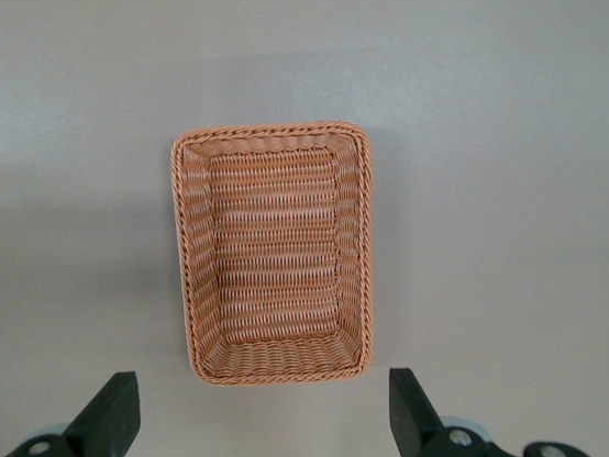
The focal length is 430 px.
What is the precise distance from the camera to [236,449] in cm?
65.4

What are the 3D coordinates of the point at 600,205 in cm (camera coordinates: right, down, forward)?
(41.4, -3.2, 60.1)

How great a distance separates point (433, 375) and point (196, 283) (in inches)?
14.80

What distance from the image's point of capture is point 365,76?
55.7 centimetres

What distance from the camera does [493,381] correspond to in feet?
2.124

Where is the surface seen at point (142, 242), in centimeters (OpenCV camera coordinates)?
(-22.7, 1.9, 58.8)

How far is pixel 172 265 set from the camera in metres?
0.596

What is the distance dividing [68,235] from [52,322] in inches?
5.26

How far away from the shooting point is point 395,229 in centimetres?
59.8

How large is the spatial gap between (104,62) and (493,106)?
1.692 ft

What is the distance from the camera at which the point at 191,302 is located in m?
0.551

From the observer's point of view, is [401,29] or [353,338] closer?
[401,29]

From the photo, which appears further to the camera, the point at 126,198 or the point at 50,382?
the point at 50,382

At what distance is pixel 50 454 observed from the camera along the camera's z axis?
0.099m

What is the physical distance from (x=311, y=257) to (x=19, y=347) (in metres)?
0.450

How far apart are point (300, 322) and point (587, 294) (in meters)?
0.419

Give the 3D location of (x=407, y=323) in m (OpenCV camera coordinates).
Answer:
(0.149, 0.138, 0.625)

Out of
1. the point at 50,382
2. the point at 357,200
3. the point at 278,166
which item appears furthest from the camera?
the point at 50,382

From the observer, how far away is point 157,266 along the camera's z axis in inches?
23.45

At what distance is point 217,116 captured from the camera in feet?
1.837

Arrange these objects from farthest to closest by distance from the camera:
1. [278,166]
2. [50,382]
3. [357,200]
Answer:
[50,382] → [278,166] → [357,200]

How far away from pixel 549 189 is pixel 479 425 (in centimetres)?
37.1

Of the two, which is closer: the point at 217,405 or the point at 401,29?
the point at 401,29
